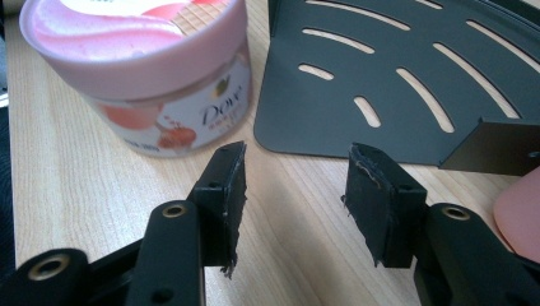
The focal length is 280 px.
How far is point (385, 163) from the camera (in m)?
0.084
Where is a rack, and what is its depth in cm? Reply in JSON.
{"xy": [394, 82], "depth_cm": 17.9}
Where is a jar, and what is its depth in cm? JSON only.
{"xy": [147, 70], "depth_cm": 10.2}
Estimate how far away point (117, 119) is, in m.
0.127
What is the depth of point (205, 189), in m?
0.072
